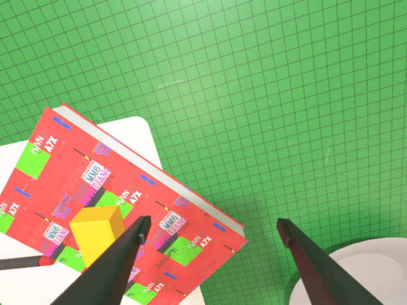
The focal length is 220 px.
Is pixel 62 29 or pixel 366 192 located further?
pixel 366 192

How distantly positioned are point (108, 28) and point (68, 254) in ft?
0.64

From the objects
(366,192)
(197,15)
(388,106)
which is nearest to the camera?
(197,15)

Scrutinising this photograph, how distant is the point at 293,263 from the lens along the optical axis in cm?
22.5

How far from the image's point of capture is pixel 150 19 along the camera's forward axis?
147 millimetres

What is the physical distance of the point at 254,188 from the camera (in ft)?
0.64

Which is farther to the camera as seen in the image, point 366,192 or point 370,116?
point 366,192

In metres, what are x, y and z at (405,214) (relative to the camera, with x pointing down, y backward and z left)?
(0.058, -0.202, -0.188)

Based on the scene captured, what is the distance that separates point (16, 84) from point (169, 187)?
13.8 centimetres

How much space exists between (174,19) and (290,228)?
5.78 inches

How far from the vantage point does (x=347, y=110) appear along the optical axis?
168 mm

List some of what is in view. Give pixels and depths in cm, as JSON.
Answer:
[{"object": "block", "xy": [96, 230], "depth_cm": 16.0}, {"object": "book", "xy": [125, 179], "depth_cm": 16.9}, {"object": "plate", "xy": [370, 270], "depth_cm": 22.2}]

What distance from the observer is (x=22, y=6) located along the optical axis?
0.475 ft

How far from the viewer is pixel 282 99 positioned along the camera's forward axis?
16.5 cm

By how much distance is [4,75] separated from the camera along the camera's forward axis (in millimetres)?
161

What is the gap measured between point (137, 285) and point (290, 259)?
155 mm

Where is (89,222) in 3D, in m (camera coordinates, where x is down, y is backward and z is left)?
(0.051, -0.159, 0.084)

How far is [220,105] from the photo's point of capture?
167 millimetres
